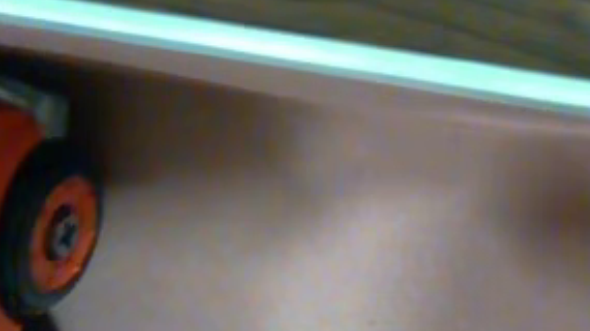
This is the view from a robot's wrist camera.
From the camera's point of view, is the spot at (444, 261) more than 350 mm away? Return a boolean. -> false
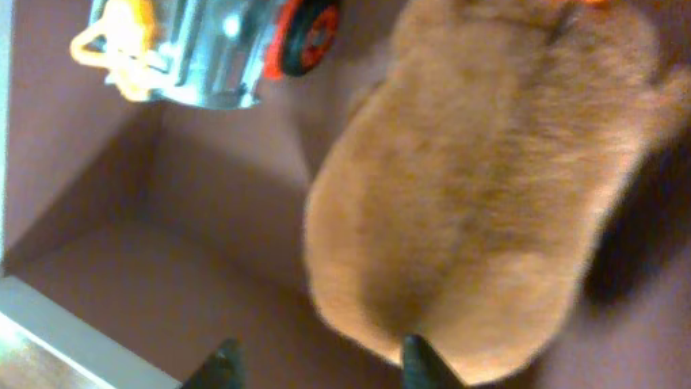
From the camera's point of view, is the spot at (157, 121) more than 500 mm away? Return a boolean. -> false
